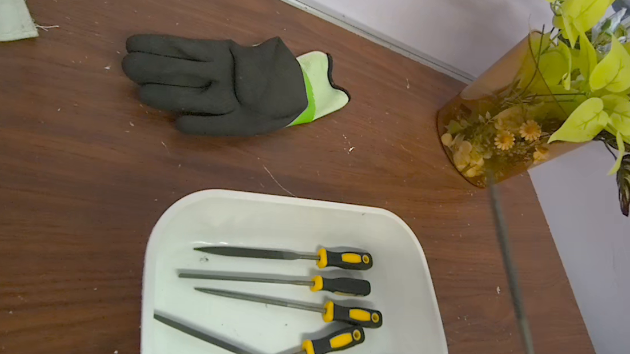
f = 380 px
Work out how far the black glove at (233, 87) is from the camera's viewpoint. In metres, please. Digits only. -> 0.384
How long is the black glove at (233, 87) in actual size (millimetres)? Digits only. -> 169
